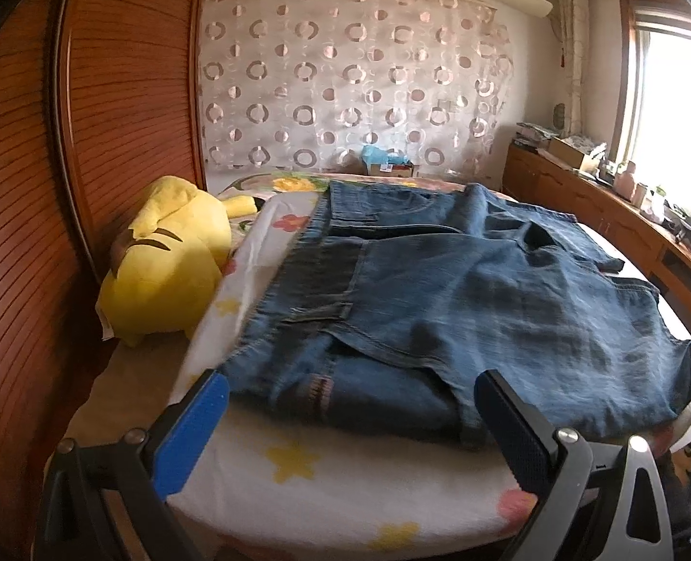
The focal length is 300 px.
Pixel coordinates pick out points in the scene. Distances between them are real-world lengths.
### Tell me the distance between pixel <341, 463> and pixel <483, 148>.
~2.35 m

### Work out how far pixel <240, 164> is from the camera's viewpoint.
~1.94 m

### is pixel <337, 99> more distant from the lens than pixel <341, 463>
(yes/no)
Yes

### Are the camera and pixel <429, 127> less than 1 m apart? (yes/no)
No

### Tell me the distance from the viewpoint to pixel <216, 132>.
~1.77 m

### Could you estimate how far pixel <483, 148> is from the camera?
~1.92 m

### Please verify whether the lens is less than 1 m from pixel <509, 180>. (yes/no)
No

